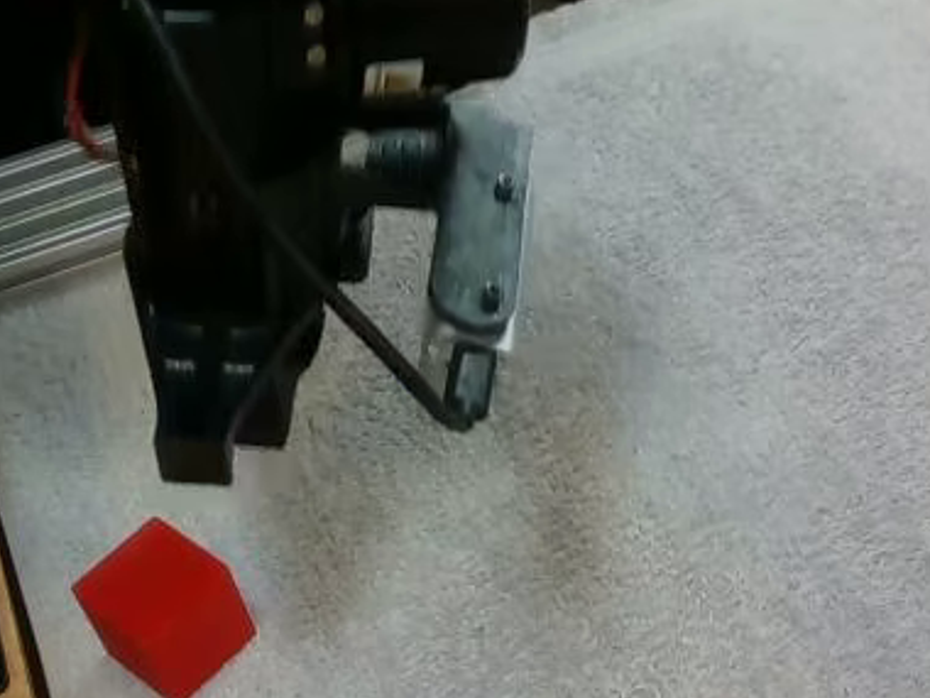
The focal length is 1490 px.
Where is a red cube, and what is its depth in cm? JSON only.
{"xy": [165, 611], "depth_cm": 48.6}
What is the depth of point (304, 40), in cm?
36.1
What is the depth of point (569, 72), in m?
0.705
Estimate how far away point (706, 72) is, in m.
0.690
